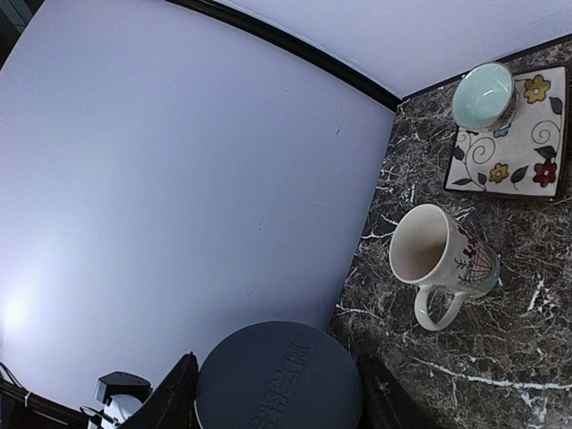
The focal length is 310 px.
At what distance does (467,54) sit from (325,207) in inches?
17.90

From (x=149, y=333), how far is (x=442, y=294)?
56.0 cm

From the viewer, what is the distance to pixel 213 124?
612 mm

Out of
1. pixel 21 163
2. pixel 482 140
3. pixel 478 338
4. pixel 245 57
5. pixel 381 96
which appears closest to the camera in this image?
pixel 478 338

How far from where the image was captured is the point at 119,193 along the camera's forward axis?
556mm

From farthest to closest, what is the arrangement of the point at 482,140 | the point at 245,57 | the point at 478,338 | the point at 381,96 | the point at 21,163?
the point at 381,96, the point at 245,57, the point at 21,163, the point at 482,140, the point at 478,338

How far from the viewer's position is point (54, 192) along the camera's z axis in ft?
1.67

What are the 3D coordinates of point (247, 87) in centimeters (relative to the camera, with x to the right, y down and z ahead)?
(-6.7, -28.2, 63.3)

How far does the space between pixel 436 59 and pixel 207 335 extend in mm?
758

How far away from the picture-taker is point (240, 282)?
63.4cm

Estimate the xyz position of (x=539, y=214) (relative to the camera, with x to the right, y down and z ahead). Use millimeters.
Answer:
(330, 0, 288)

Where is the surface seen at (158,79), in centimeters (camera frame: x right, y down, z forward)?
(-25.2, -28.8, 57.2)

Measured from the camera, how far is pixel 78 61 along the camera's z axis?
1.671 ft

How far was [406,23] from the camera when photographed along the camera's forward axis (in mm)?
464

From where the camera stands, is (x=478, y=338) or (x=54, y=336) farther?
(x=54, y=336)

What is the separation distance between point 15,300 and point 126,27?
653 millimetres

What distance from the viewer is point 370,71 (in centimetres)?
66.8

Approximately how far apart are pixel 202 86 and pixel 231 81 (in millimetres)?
64

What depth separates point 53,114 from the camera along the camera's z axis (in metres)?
0.50

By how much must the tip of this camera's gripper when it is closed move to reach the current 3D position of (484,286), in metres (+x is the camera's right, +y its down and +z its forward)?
(0.257, 0.037, 0.220)

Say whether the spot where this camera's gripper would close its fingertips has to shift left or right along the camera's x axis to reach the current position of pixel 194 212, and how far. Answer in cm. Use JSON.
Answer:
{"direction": "left", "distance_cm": 16.8}

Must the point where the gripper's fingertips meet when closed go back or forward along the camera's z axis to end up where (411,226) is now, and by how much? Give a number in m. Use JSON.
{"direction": "forward", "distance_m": 0.253}

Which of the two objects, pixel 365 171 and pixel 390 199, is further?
pixel 365 171

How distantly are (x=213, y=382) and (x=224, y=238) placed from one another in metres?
0.55

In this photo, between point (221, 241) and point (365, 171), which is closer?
point (221, 241)

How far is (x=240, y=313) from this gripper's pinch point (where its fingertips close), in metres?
0.57

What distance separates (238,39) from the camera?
2.045 feet
